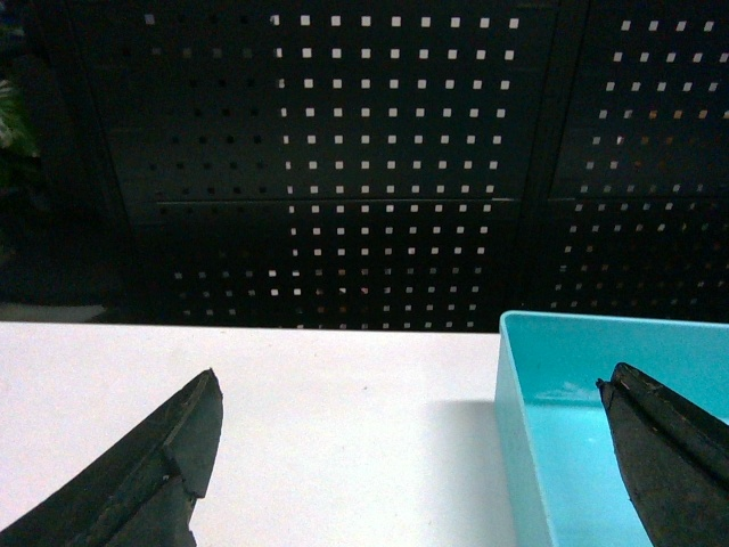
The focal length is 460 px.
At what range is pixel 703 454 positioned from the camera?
0.241 ft

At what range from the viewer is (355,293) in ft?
2.532

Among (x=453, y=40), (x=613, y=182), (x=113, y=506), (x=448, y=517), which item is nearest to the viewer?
(x=113, y=506)

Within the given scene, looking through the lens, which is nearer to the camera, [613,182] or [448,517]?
[448,517]

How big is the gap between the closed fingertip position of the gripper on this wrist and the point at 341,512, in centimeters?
28.6

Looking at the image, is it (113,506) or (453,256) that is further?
(453,256)

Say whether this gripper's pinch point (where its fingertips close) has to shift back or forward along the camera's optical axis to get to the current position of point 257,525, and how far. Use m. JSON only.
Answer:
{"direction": "forward", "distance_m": 0.232}

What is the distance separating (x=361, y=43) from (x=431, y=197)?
9.10 inches

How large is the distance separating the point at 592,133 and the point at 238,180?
51.4 centimetres

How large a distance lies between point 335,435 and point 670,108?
639 millimetres

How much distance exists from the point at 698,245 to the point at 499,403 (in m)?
0.602

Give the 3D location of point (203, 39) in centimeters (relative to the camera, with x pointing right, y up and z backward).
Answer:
(-21.4, 30.7, -57.3)

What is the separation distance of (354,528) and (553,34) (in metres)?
0.607

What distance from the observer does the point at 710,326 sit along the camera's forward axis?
1.266 feet

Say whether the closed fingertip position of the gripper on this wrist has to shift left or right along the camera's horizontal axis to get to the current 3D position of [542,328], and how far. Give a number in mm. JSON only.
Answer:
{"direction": "right", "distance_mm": 131}

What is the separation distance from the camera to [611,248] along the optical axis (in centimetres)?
76.1

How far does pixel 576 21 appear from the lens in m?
0.579

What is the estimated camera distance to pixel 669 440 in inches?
3.16

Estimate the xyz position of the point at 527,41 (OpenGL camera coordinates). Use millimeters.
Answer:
(196, 313, -589)

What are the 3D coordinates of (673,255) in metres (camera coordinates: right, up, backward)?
(0.505, 0.049, -0.777)

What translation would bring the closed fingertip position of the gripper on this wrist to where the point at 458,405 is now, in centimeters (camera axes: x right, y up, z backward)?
(6.9, -9.0, -33.1)

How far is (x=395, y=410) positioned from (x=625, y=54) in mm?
553

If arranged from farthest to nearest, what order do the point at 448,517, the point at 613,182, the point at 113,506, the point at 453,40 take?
the point at 613,182 > the point at 453,40 > the point at 448,517 > the point at 113,506

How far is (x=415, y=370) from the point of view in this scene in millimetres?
471

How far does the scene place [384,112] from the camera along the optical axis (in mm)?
627

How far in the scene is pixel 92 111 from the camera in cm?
61.2
